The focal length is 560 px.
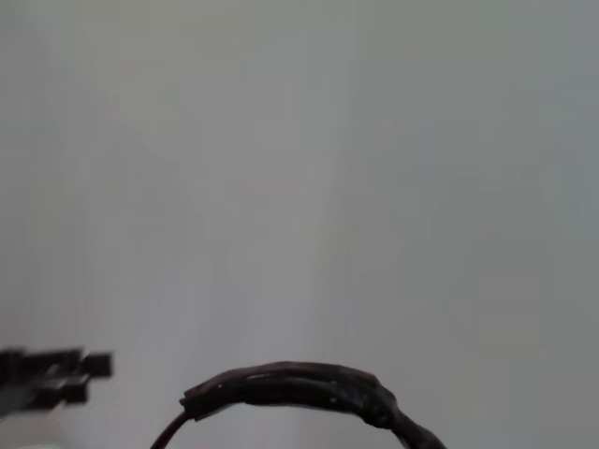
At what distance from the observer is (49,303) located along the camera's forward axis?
0.80m

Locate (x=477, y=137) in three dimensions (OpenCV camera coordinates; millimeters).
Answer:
(128, -66, 426)

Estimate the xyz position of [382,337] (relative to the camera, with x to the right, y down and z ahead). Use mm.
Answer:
(65, 94, 479)

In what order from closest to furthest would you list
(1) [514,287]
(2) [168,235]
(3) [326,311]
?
(1) [514,287] < (3) [326,311] < (2) [168,235]

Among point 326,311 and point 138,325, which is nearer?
point 326,311

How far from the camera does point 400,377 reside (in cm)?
46.6

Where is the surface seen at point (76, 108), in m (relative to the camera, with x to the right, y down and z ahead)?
(-0.307, -0.156, 0.764)

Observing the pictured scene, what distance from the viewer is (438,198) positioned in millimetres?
450

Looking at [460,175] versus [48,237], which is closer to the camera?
[460,175]

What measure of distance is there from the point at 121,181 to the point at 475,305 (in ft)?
1.53

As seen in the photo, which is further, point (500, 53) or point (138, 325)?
point (138, 325)

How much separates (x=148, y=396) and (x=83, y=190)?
283 mm

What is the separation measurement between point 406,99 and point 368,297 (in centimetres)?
17.1

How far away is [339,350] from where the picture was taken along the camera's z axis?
506 mm

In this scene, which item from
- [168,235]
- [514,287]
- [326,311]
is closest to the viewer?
[514,287]

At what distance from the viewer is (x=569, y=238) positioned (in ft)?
1.25

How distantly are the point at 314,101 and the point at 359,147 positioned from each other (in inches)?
2.78

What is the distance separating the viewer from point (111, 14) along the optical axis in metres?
0.70

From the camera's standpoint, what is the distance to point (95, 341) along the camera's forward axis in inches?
28.48

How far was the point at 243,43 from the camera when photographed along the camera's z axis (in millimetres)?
587

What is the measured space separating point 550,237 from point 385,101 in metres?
0.18

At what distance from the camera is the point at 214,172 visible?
2.002 feet

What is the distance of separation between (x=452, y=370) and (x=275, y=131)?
278mm
